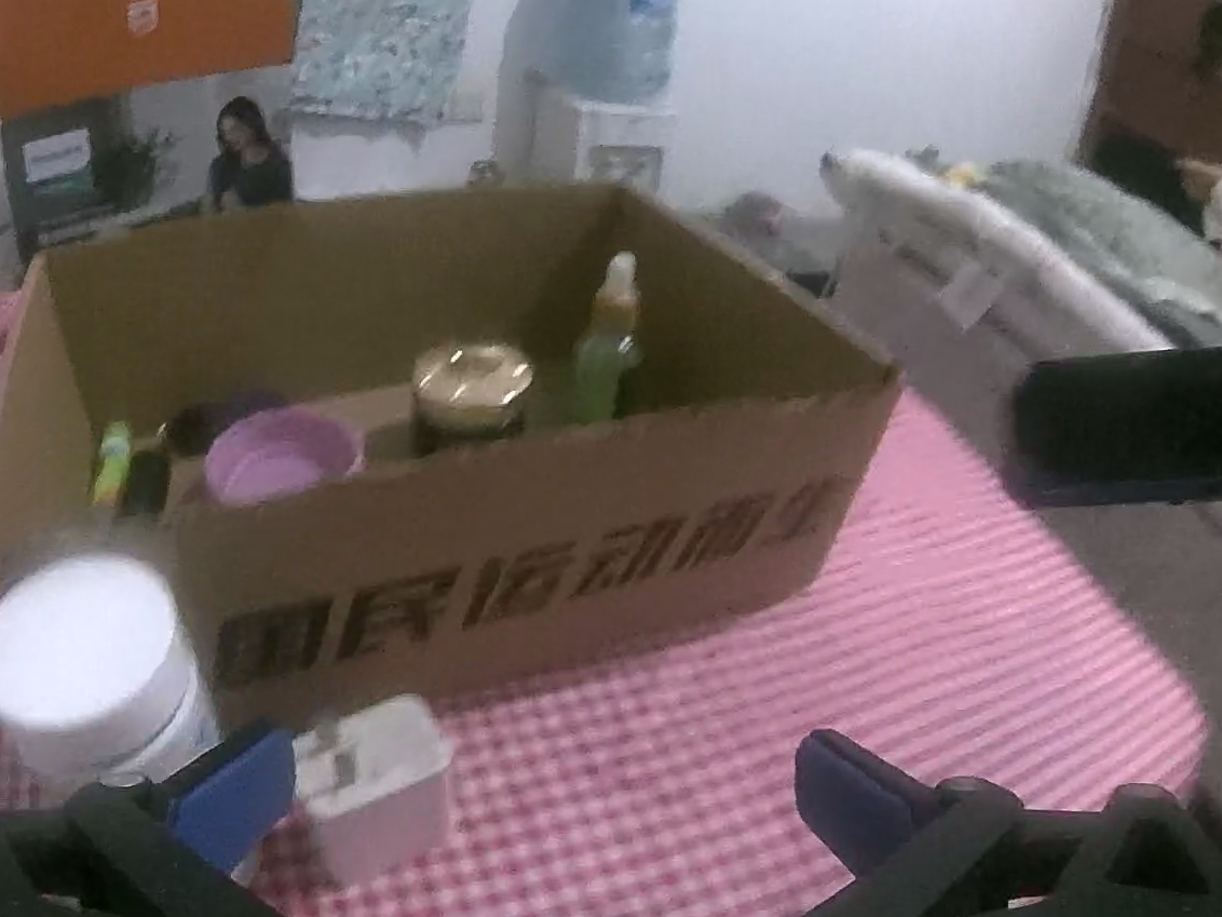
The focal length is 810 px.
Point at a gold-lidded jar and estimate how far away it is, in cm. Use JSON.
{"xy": [470, 382], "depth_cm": 35.4}
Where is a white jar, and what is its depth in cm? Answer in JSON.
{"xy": [92, 662], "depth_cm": 15.2}
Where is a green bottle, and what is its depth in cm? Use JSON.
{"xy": [607, 338], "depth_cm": 35.9}
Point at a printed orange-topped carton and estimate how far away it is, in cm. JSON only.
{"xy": [141, 113], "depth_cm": 89.9}
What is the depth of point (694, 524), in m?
0.268
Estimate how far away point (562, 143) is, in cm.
167.3
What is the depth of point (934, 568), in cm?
35.6
